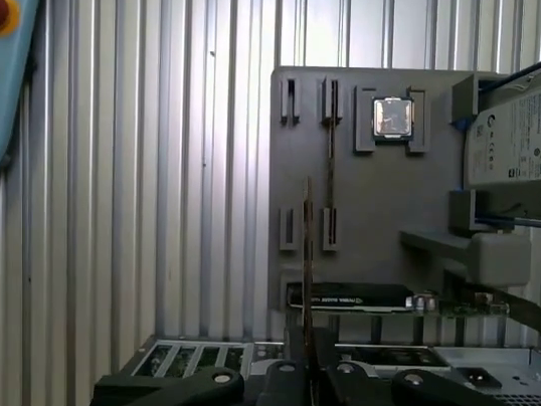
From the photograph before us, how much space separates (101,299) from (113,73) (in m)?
0.20

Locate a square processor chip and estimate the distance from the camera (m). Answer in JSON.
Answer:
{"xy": [394, 117], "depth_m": 0.335}

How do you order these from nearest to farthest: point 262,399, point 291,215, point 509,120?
point 262,399 < point 509,120 < point 291,215

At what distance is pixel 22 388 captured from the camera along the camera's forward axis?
35.4 centimetres

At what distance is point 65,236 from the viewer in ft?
1.16

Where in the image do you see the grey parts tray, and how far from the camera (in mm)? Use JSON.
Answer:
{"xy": [359, 202], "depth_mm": 348}

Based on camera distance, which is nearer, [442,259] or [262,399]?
[262,399]

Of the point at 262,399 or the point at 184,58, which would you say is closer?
the point at 262,399

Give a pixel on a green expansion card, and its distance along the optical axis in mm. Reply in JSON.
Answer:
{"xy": [359, 296], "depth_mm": 278}

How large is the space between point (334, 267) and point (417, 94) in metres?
0.17

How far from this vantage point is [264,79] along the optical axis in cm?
35.3

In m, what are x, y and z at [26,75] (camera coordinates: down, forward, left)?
(-0.110, 0.351, 0.212)

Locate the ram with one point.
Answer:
(308, 262)

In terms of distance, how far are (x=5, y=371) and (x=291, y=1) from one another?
417 millimetres

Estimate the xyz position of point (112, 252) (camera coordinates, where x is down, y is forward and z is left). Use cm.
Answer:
(4.4, 35.3, 14.0)

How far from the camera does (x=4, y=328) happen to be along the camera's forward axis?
353 millimetres

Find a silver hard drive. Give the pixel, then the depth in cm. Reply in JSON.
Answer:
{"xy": [525, 137], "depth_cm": 26.6}

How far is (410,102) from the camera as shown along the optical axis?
336 millimetres

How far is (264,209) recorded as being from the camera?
354 millimetres

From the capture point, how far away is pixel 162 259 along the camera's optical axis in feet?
1.16

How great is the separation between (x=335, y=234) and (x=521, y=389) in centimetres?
19.0

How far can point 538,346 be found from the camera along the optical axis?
1.176 ft
